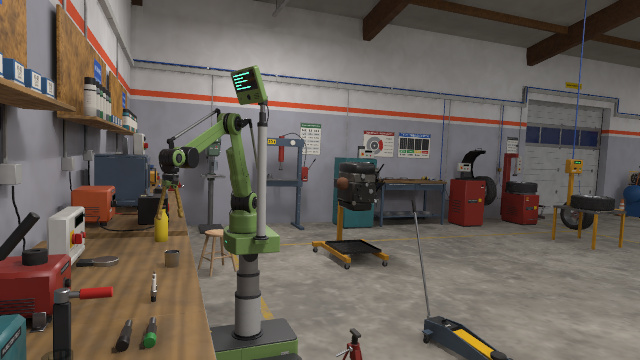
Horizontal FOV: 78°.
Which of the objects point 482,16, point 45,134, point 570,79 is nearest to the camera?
point 45,134

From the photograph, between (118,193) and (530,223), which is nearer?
(118,193)

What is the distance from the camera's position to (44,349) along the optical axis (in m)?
0.943

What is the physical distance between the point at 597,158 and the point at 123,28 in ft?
39.223

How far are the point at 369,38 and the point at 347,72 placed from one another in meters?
0.792

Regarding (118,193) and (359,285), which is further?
(359,285)

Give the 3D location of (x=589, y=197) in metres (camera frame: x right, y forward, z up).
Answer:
(4.472, 6.573, -0.290)

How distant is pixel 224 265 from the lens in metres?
4.744

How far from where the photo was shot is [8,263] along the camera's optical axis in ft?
3.632

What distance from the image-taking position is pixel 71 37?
96.25 inches

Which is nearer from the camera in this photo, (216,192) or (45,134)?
(45,134)

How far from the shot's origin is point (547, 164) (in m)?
10.401

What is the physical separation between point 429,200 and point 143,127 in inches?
236.56

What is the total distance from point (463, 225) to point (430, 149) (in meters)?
1.825

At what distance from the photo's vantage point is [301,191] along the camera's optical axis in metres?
7.782

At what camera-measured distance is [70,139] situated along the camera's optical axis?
8.725 feet

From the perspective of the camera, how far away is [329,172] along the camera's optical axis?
26.120 ft

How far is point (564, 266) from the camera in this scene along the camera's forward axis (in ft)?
17.435

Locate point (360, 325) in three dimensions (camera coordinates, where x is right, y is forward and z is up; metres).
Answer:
(0.330, 3.232, -1.187)

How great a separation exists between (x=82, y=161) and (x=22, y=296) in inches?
90.68

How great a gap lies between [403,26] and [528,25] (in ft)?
8.353

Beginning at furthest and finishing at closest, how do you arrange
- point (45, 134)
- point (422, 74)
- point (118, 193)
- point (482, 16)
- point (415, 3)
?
point (422, 74)
point (482, 16)
point (415, 3)
point (118, 193)
point (45, 134)

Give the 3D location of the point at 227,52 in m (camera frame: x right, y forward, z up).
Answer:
(-1.653, 7.081, 2.279)
